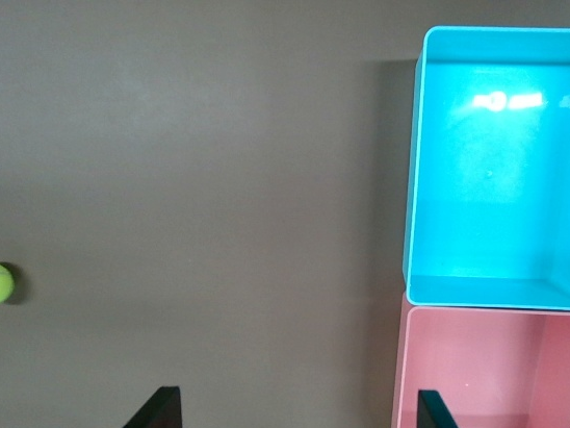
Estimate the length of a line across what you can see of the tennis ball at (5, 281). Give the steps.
Actual span ≈ 5.7 cm
Opposite edges: (5, 265), (5, 302)
Span in the image = 302 - 265 = 37 px
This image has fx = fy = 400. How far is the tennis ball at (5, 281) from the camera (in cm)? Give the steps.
Depth = focal length * actual span / span in the image = 400 * 5.7 / 37 = 61.6 cm
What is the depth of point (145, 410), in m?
0.13
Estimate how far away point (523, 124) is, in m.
0.55
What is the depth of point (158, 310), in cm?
62.3
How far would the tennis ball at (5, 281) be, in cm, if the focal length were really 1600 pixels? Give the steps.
Depth = focal length * actual span / span in the image = 1600 * 5.7 / 37 = 246.5 cm
